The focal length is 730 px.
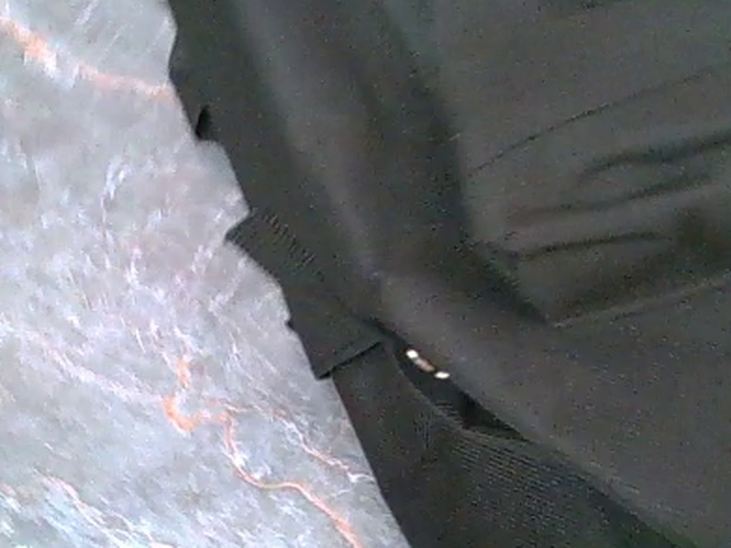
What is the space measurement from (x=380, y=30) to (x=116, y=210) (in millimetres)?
153

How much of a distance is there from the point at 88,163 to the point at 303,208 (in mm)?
150

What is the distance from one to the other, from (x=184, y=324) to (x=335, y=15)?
13.3cm

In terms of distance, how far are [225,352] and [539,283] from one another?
148 mm

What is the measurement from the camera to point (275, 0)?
18.2 centimetres

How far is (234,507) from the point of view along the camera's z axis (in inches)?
9.47

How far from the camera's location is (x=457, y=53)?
15.5 centimetres

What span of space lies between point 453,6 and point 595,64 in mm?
32

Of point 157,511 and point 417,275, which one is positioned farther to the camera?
point 157,511

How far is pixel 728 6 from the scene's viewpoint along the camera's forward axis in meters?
0.159

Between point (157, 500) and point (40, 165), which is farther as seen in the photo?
point (40, 165)

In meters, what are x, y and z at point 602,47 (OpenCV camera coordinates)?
(0.048, -0.045, 0.152)

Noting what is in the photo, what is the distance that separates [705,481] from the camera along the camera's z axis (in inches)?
5.51

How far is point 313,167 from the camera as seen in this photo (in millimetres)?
170

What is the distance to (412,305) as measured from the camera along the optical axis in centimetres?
15.2

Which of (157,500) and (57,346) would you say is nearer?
(157,500)

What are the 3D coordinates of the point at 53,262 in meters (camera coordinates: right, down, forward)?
(-0.119, -0.004, 0.276)

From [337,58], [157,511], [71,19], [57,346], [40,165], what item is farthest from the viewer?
[71,19]

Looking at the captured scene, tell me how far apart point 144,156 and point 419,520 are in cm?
17.7

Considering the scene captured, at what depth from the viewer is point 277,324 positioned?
266 millimetres

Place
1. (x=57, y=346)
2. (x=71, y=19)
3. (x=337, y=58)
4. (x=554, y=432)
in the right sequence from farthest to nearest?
(x=71, y=19)
(x=57, y=346)
(x=337, y=58)
(x=554, y=432)

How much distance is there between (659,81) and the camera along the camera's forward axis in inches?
5.88

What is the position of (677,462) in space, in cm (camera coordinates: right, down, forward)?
(6.1, 3.7, 14.1)
